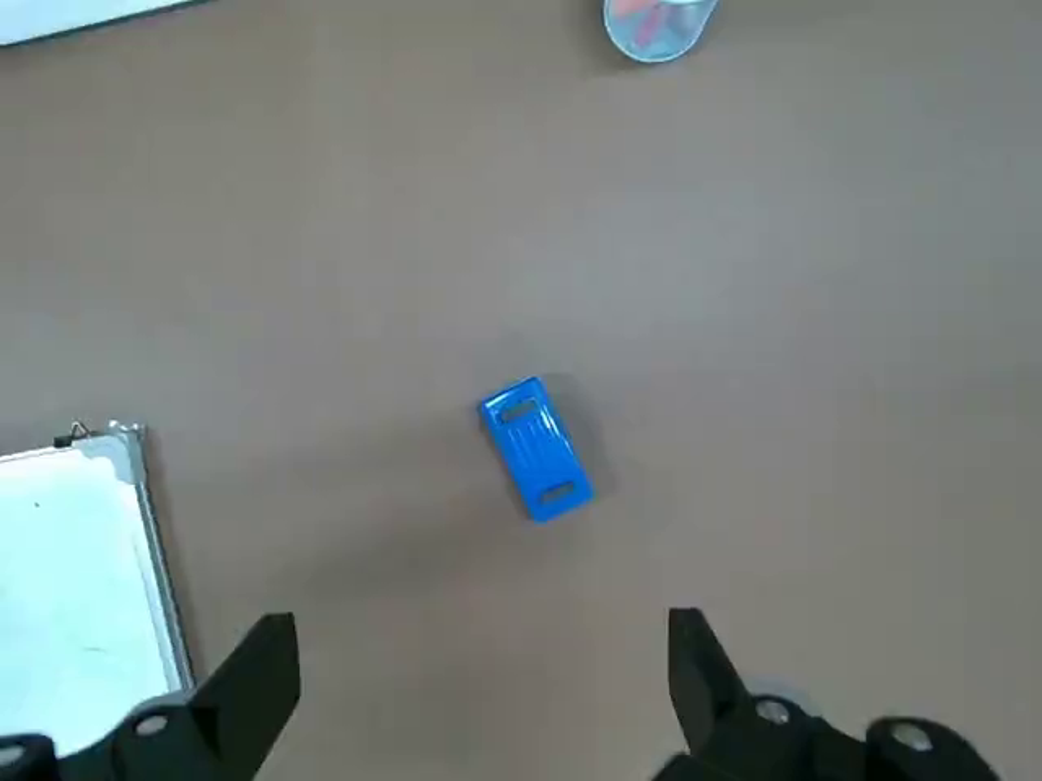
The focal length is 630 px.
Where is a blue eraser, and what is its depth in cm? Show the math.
Pixel: (536, 451)
Endpoints: (506, 389), (566, 513)
Size in pixels = sqrt((566 - 506)^2 + (513 - 389)^2) = 138 px
Actual size: about 10.9 cm
Depth = focal length * actual size / size in pixels = 630 * 10.9 / 138 = 49.8 cm
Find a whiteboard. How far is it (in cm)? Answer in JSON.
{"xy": [82, 570], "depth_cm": 53.7}
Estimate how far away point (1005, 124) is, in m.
0.487
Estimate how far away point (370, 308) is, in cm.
52.2
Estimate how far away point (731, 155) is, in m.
0.499
